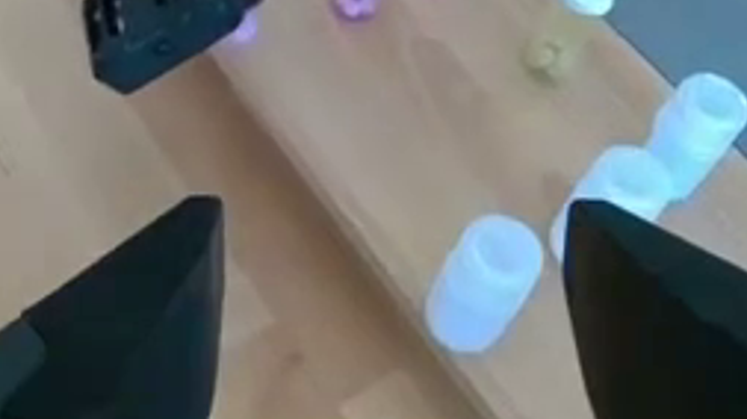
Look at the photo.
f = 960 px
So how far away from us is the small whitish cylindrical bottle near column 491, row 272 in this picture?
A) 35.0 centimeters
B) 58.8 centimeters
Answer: A)
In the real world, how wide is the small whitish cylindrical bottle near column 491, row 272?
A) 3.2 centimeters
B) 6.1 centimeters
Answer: A)
